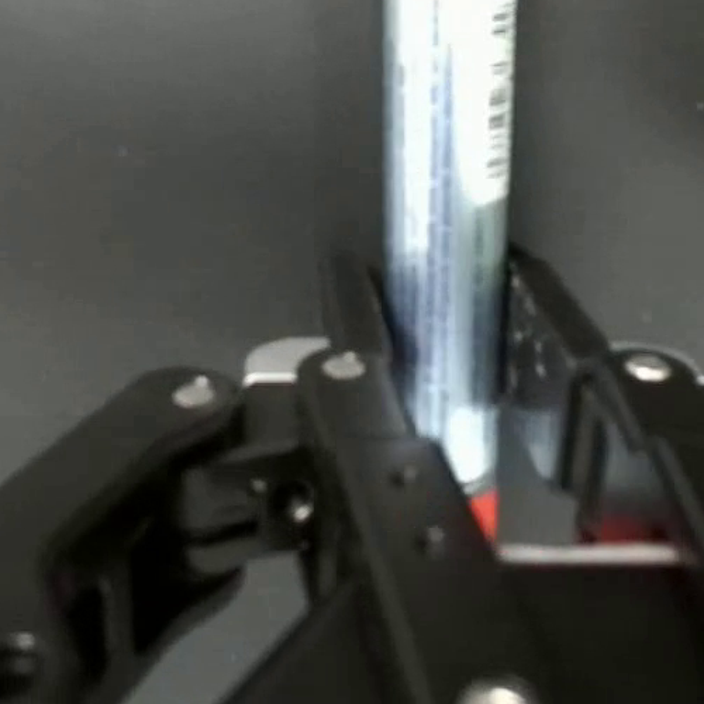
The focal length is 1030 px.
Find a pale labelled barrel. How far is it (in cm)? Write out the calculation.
Position in the image: (449, 103)
Endpoints: (385, 214), (507, 214)
Span in the image = 507 - 385 = 122 px
Actual span ≈ 1.8 cm
Distance from the camera = focal length × actual span / span in the image = 1030 × 1.8 / 122 = 15.2 cm
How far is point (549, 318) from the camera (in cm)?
14.4
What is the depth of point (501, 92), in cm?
14.7
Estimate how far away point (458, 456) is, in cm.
16.2
